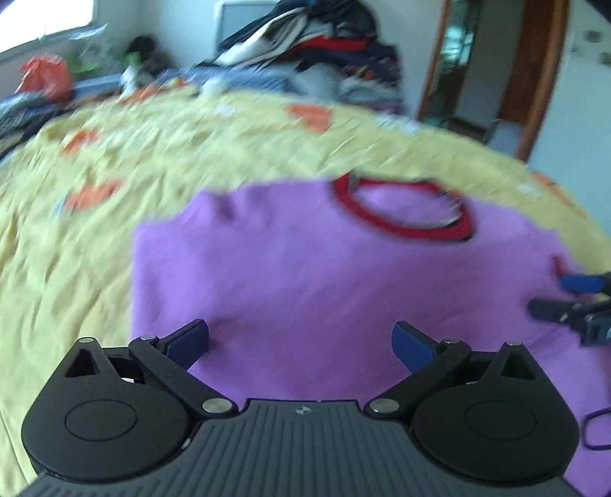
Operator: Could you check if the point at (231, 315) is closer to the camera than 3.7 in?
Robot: Nope.
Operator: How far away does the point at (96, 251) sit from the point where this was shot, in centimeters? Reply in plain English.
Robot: The distance between the lens and the point at (96, 251) is 19.4 cm.
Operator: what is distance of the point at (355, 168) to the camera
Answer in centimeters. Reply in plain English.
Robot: The distance from the camera to the point at (355, 168) is 33.8 cm.
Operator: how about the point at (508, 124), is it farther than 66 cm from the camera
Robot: Yep.
